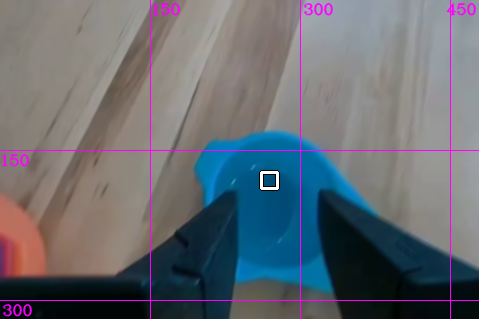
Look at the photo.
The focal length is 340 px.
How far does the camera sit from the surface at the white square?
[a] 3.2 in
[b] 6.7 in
b

